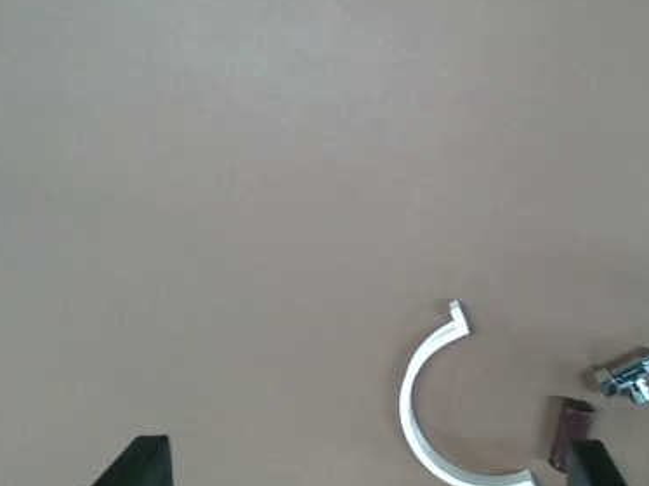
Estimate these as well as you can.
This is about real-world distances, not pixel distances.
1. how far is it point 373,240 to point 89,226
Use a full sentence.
Taking depth into account, point 373,240 and point 89,226 are 0.278 m apart.
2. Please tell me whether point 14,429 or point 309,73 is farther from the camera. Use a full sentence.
Between point 309,73 and point 14,429, the one that lies farther from the camera is point 14,429.
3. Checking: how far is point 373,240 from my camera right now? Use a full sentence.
The range from the camera to point 373,240 is 0.621 m.
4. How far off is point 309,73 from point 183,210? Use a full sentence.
The distance of point 183,210 from point 309,73 is about 0.177 m.
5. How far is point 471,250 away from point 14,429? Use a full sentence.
distance from point 471,250 to point 14,429 is roughly 0.497 m
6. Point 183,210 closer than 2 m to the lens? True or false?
True.
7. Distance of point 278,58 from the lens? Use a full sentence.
The camera depth at point 278,58 is 0.617 m.
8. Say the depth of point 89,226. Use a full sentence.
Point 89,226 is at a depth of 0.681 m.
